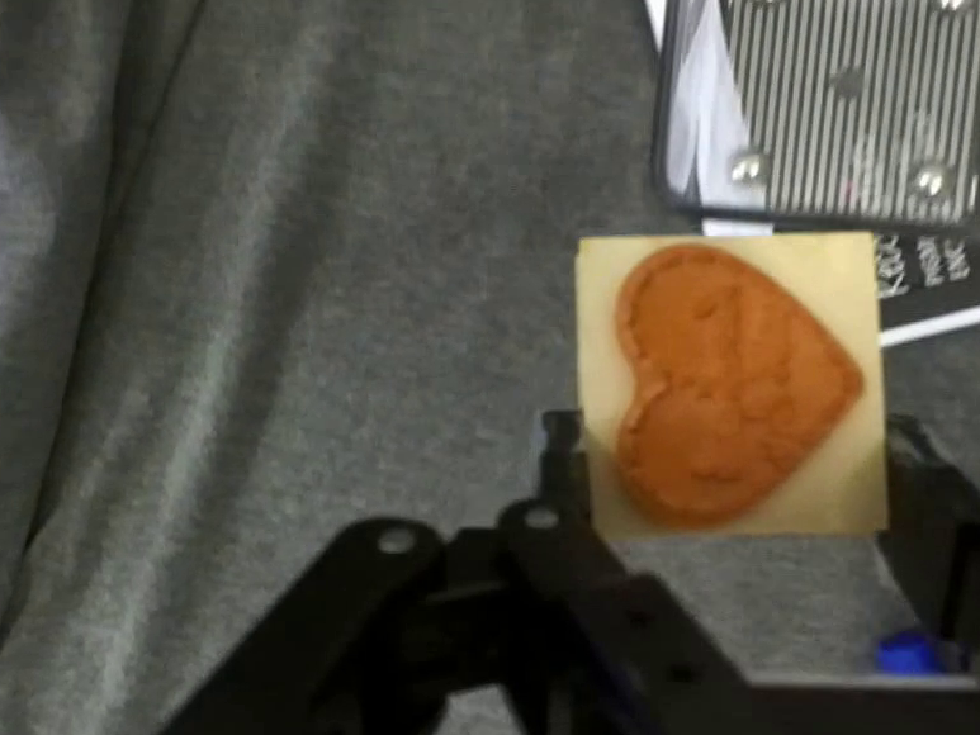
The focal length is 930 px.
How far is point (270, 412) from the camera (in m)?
0.309
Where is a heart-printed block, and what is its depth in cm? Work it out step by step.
Location: (747, 375)
Opposite edges: (617, 467), (789, 295)
Apparent size = √((789 − 617)² + (467 − 295)²) = 243 px
Actual size ≈ 4.3 cm
Depth = focal length × actual size / apparent size = 930 × 4.3 / 243 = 16.5 cm
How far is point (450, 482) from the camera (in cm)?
30.4
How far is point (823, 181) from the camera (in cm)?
26.2
